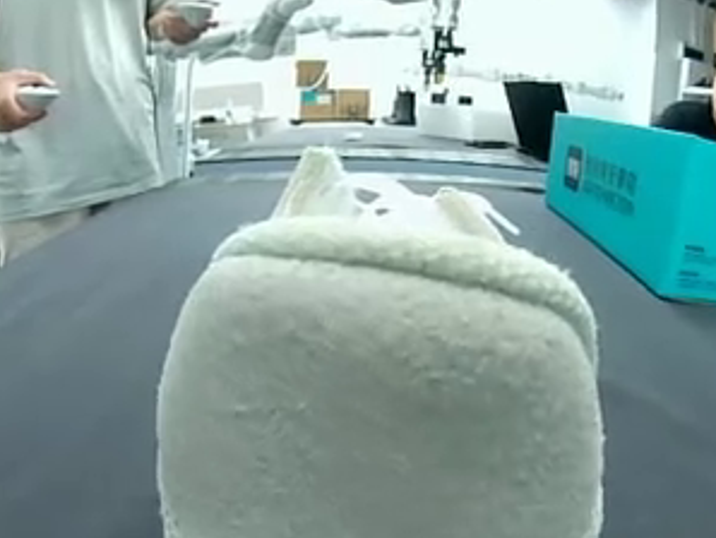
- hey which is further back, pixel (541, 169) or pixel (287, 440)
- pixel (541, 169)
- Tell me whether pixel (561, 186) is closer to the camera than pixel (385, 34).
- yes
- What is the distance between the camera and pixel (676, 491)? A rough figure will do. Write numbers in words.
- sixteen centimetres
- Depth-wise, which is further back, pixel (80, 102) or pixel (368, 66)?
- pixel (368, 66)
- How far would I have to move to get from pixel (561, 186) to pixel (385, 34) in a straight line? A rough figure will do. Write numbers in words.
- one hundred ninety-eight centimetres
